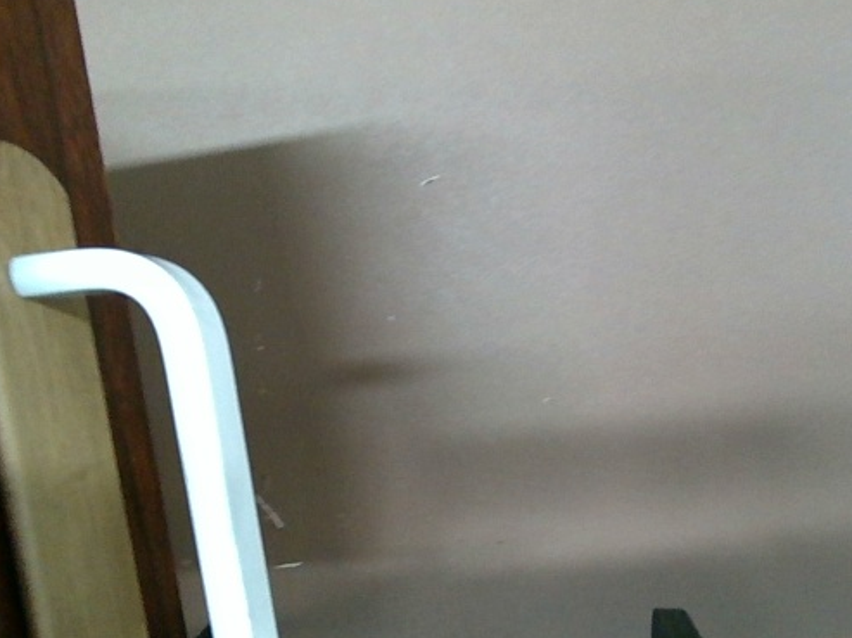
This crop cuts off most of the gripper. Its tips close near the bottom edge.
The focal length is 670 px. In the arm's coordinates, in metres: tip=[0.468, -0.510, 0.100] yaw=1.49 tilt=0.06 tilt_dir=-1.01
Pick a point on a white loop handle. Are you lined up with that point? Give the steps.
White loop handle: pixel (216, 521)
Where the gripper would land: (485, 491)
Offset right in the picture ≈ -0.038 m
Offset up in the picture ≈ 0.040 m, ignoring height (the point only appears below the landing spot because of the viewpoint)
Picture right, in the arm's axes = (cos(yaw), sin(yaw)) = (cos(1.49), sin(1.49)) = (0.081, 0.997)
Picture up, in the arm's axes = (-sin(yaw), cos(yaw)) = (-0.997, 0.081)
Move = offset right × picture right + offset up × picture up = -0.038 × (0.081, 0.997) + 0.040 × (-0.997, 0.081) = (-0.043, -0.035) m
New position = tip + move = (0.468, -0.510) + (-0.043, -0.035) = (0.425, -0.545) m
Distance to move = √((-0.043)² + (-0.035)²) = 0.055 m
Lined up (within 0.02 m)? 0.055 ≥ 0.02, so no
